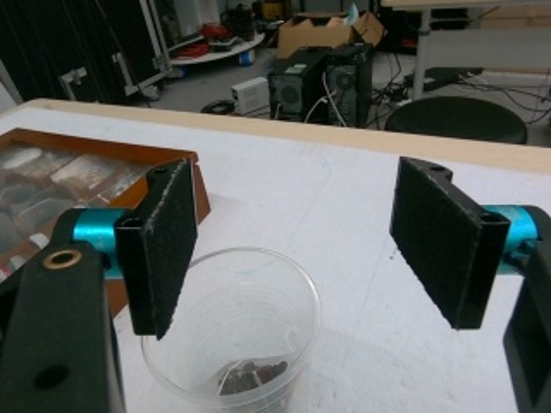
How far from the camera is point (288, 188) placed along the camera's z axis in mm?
364

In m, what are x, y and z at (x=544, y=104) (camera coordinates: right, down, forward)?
(1.282, -0.488, 1.804)

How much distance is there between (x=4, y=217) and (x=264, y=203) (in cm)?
21.2

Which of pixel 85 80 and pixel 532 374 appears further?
pixel 85 80

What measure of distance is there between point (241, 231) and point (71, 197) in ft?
0.471

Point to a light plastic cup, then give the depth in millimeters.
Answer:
[231,322], 184 millimeters

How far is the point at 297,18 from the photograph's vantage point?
8.728 ft

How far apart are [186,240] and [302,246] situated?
0.654 feet

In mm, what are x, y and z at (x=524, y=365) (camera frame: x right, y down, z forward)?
(47, 30, 71)

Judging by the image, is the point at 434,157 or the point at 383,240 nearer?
the point at 383,240

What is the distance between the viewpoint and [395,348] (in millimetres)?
222

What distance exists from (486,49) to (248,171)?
60.28 inches

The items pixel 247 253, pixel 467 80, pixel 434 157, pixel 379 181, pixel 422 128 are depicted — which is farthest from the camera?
pixel 467 80

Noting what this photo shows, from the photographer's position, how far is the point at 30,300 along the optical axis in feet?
0.197

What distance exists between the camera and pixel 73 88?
1.658 metres

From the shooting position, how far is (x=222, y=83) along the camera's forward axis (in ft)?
8.361

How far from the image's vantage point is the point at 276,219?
329 millimetres

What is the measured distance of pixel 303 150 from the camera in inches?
16.46
